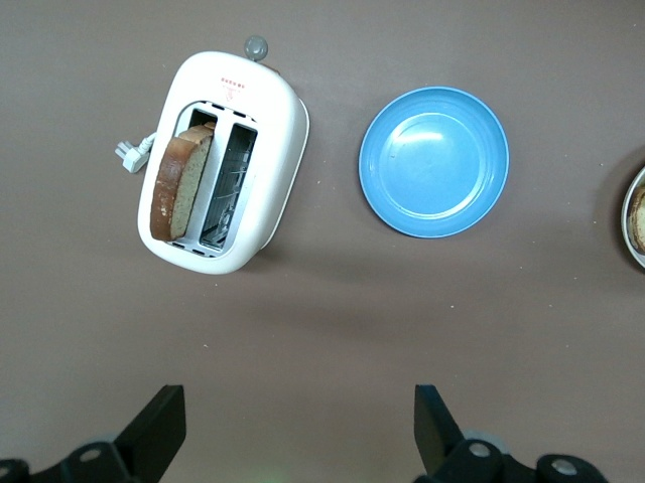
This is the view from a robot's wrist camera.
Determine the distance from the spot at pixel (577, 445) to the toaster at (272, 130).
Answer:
around 67.7 centimeters
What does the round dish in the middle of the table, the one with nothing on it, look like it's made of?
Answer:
It looks like it's made of shiny plastic.
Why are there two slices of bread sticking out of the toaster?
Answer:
There's only one slice in it.
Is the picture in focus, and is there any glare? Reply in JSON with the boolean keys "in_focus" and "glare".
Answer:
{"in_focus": true, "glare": true}
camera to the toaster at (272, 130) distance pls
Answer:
around 38.1 centimeters
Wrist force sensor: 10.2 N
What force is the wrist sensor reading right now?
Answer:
10.2 N
